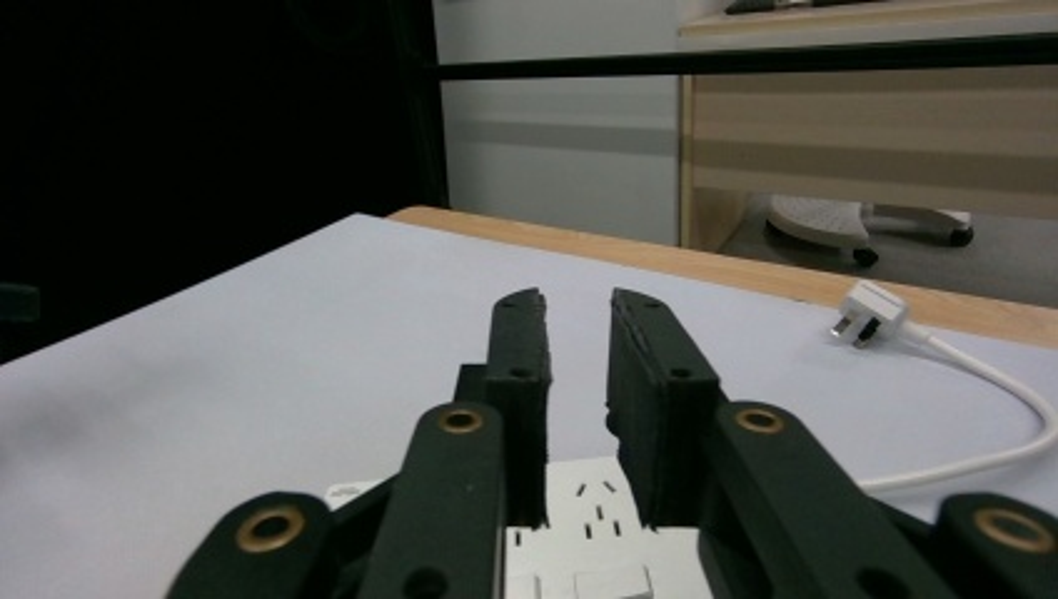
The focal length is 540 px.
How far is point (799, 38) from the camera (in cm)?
120.9
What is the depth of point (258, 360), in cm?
43.6
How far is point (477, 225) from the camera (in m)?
0.69
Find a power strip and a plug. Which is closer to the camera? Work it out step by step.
Power strip: pixel (592, 555), depth ≈ 22.6 cm
Plug: pixel (872, 308), depth ≈ 34.6 cm
Depths: 22.6 < 34.6
Answer: power strip
